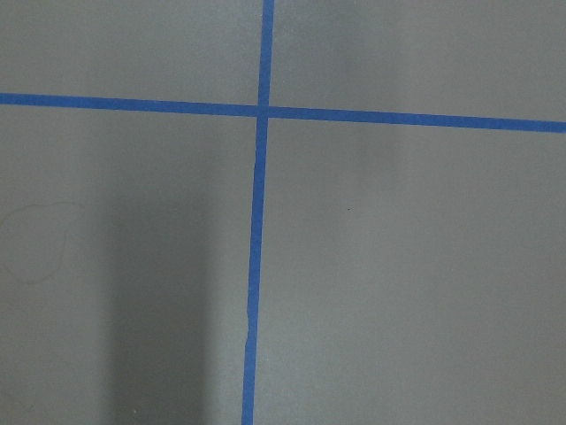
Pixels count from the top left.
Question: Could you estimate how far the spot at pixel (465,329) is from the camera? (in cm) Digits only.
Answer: 36.5

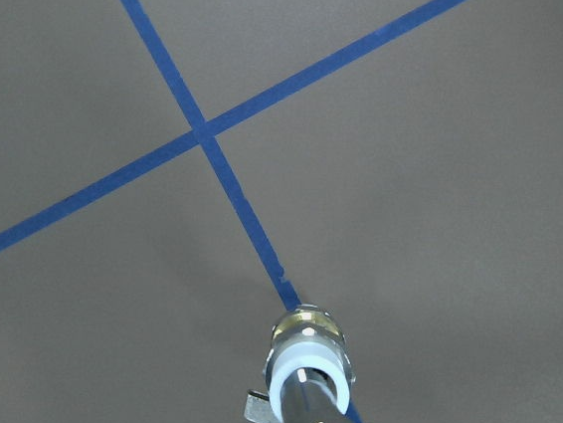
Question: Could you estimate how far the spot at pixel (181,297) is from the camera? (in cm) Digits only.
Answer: 28.4

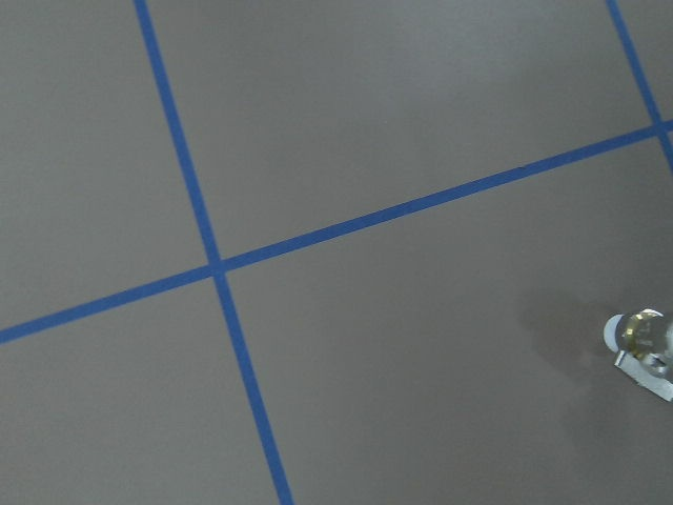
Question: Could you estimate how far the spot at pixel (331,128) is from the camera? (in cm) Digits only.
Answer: 41.2

